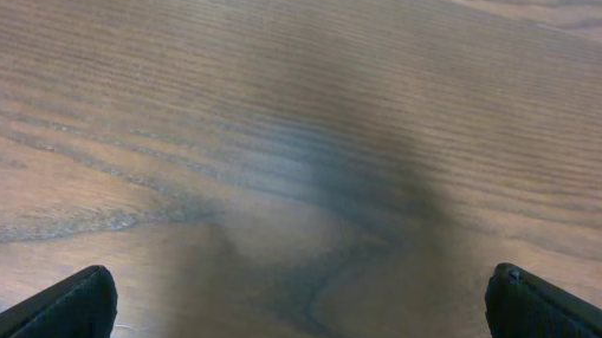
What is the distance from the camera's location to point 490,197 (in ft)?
0.680

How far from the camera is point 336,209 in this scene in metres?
0.187

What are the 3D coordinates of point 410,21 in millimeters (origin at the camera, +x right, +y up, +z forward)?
(72, 96, 246)

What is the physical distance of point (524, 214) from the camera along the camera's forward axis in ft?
0.681

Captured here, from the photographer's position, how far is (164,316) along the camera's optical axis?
0.509 feet

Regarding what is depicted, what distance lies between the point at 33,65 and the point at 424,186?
8.07 inches

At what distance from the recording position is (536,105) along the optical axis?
0.240 meters

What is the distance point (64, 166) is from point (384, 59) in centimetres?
18.0

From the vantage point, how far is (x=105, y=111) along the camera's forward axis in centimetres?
18.2

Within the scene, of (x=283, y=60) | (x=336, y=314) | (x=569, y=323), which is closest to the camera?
(x=569, y=323)

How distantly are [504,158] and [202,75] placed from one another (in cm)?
17.4

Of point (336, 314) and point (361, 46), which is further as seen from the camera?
point (361, 46)

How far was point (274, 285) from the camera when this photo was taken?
0.168 m

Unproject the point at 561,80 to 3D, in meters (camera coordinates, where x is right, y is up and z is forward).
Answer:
(0.173, 0.059, 0.253)

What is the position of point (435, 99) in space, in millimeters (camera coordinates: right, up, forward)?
(79, 41, 225)

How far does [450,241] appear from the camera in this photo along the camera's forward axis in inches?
7.59

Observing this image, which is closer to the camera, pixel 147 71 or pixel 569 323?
pixel 569 323

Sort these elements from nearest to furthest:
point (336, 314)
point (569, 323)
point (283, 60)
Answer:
point (569, 323)
point (336, 314)
point (283, 60)

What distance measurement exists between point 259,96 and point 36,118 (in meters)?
0.106

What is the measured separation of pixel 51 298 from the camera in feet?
0.246

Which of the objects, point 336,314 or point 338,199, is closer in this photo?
point 336,314

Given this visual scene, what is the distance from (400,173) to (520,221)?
0.070 metres

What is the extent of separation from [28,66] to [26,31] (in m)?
0.022
